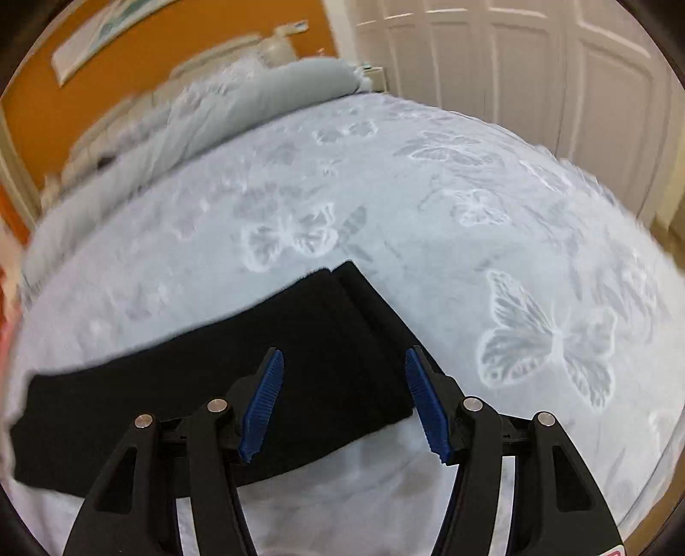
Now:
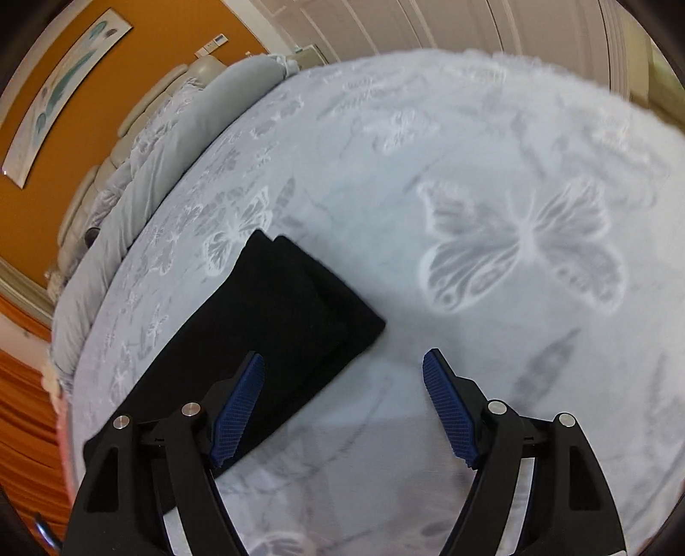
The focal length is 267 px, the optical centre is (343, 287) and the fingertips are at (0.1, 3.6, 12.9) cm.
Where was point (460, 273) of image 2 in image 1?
[507, 357]
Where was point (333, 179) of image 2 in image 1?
[409, 229]
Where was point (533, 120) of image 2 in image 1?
[584, 243]
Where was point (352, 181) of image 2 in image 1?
[429, 239]
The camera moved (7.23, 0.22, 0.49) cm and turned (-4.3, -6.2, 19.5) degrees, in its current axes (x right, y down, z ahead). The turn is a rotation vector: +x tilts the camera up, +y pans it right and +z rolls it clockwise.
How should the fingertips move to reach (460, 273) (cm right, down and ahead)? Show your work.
Same point in image 1: (507, 357)
Lens distortion: too large to triangulate
Depth by eye ≈ 13.8 cm
Right of the camera ≈ 6.5 cm
Down from the camera ≈ -0.8 cm
From the fingertips = (right, down, depth) − fingertips = (6.5, -0.8, 13.8) − (0.1, 3.6, 12.9) = (6.4, -4.4, 0.9) cm
Between the fingers? no
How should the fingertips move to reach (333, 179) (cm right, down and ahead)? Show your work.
Same point in image 1: (409, 229)
Lens distortion: small
Corrected for the turn = (409, 229) rotated by (4.3, 6.2, -19.5) degrees = (414, 181)
Disparity in x = 414 − 333 = 81 px
Pixels from centre = 414 − 343 = 71 px
Depth = (focal length × move right − pixels from centre × move ahead) ÷ disparity = (267 × 7.23 − 71 × 0.49) ÷ 81 = (1930.41 − 34.79) ÷ 81 = 1895.62 ÷ 81 = 23.4 cm
Right of the camera ≈ -0.9 cm
Down from the camera ≈ -10.1 cm
From the fingertips = (right, down, depth) − fingertips = (-0.9, -10.1, 23.4) − (0.1, 3.6, 12.9) = (-1.0, -13.7, 10.5) cm
Between the fingers? no
